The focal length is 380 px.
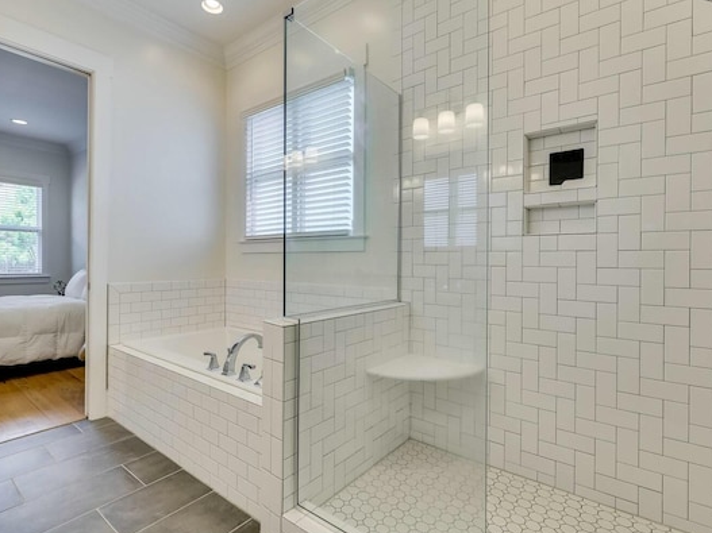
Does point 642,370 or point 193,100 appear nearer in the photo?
point 642,370

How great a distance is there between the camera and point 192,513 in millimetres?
1637

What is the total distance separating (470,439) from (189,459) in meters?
1.43

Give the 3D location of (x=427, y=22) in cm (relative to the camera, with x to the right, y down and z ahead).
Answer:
(40, -138, 215)

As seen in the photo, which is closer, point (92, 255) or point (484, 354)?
point (484, 354)

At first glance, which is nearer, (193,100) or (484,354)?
(484,354)

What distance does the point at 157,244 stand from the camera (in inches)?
118

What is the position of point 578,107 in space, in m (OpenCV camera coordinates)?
(1.02, -0.73, 1.75)

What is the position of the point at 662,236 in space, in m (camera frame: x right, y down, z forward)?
(1.26, -0.12, 1.58)

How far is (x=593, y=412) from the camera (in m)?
1.73

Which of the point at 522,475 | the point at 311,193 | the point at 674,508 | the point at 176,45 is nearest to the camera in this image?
the point at 674,508

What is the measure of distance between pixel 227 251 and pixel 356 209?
1.67 meters

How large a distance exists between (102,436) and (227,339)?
3.70ft

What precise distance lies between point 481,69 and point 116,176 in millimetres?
2512

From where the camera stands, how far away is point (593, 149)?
69.1 inches

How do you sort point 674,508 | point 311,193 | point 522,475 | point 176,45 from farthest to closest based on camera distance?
1. point 176,45
2. point 311,193
3. point 522,475
4. point 674,508

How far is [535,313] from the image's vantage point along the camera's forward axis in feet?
6.16

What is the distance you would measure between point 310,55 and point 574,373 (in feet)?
7.09

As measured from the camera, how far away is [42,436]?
90.8 inches

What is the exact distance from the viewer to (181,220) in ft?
10.3

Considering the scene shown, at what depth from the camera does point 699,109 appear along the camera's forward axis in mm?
1501

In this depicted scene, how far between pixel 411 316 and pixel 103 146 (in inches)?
94.5

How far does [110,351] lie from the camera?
2629 mm
